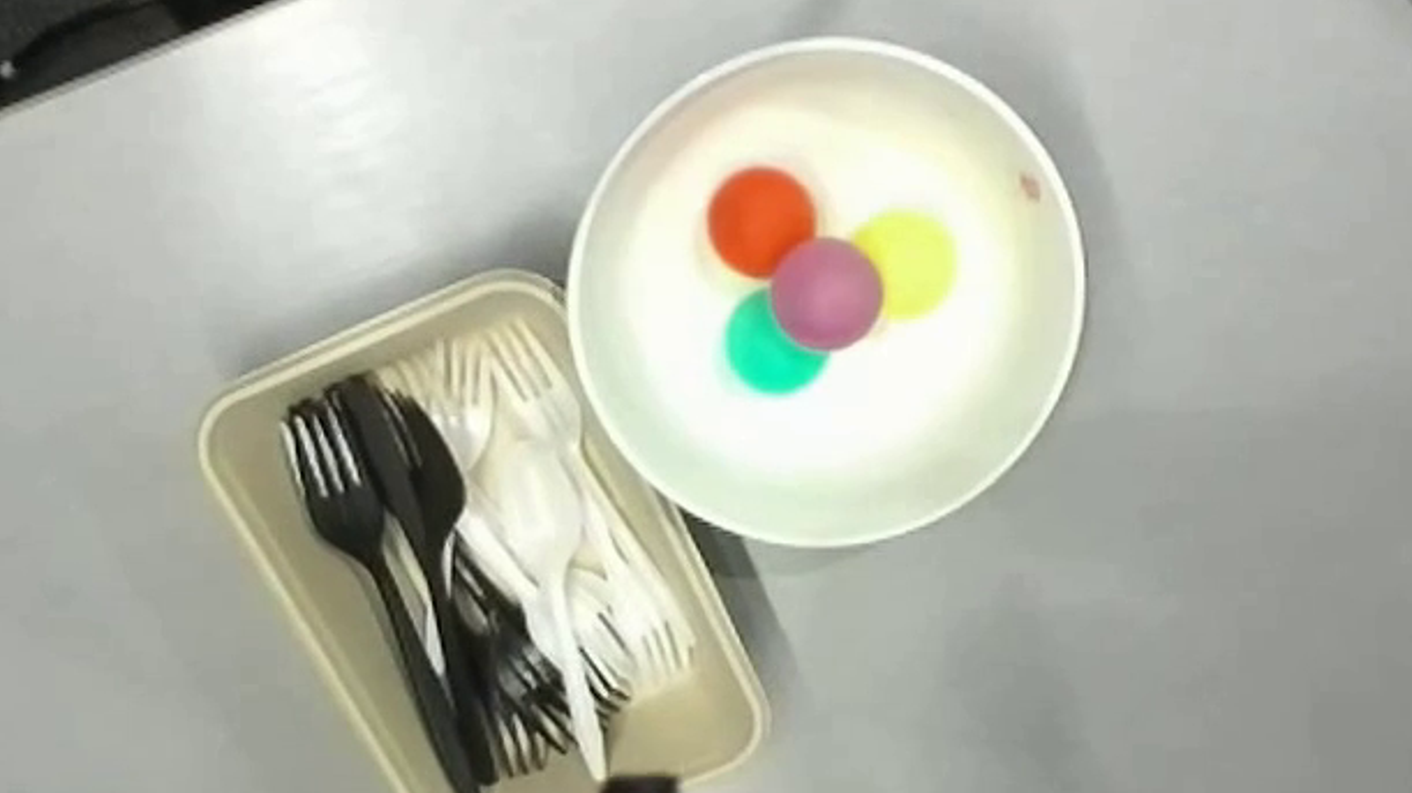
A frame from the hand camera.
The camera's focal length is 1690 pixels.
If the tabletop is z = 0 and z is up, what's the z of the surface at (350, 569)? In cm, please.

1.5cm.

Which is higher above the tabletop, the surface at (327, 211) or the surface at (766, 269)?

The surface at (766, 269).

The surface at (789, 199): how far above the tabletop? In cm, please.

2.8cm.

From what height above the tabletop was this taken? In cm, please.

64.3cm.

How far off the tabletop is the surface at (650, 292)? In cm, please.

2.4cm.

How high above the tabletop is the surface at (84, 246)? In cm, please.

0.0cm.

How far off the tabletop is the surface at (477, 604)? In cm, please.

1.6cm.

